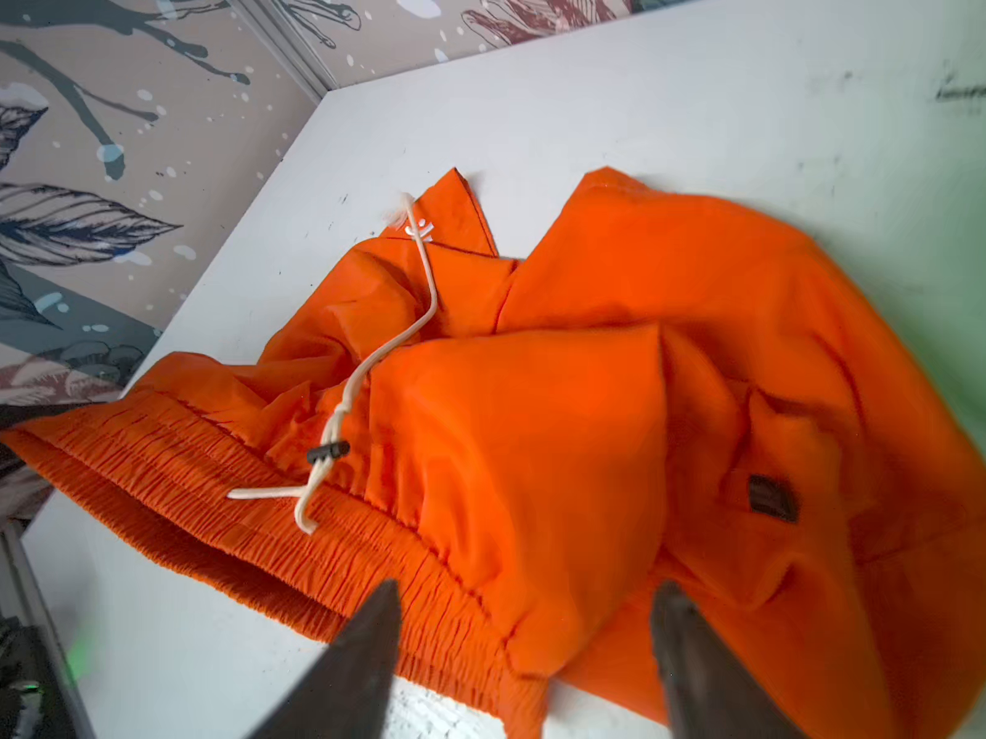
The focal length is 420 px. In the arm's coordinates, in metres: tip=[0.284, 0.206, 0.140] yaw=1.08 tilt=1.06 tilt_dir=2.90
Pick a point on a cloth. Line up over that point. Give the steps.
Cloth: at (654, 406)
Going straight down, the gripper lands at: (618, 610)
Gap right in the image: about 0.029 m
Gap up in the image: about 0.075 m
Image right, in the arm's axes = (cos(yaw), sin(yaw)) = (cos(1.08), sin(1.08)) = (0.471, 0.882)
Image up, in the arm's axes = (-sin(yaw), cos(yaw)) = (-0.882, 0.471)
Move = gap right * image right + gap up * image up = 0.029 * (0.471, 0.882) + 0.075 * (-0.882, 0.471) = (-0.052, 0.061) m
New position = tip + move = (0.284, 0.206) + (-0.052, 0.061) = (0.232, 0.267) m
Distance to move = sqrt((-0.052)^2 + 0.061^2) = 0.080 m
Lined up before moving (within 0.02 m)? 0.080 >= 0.02, so no
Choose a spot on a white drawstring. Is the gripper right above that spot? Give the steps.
White drawstring: at (247, 494)
Going straight down, the gripper lands at: (618, 610)
Gap right in the image: about -0.187 m
Gap up in the image: about 0.054 m
Image right, in the arm's axes = (cos(yaw), sin(yaw)) = (cos(1.08), sin(1.08)) = (0.471, 0.882)
Image up, in the arm's axes = (-sin(yaw), cos(yaw)) = (-0.882, 0.471)
Move = gap right * image right + gap up * image up = -0.187 * (0.471, 0.882) + 0.054 * (-0.882, 0.471) = (-0.136, -0.140) m
New position = tip + move = (0.284, 0.206) + (-0.136, -0.140) = (0.148, 0.066) m
Distance to move = sqrt((-0.136)^2 + (-0.140)^2) = 0.195 m
Lined up (within 0.02 m)? 0.195 >= 0.02, so no
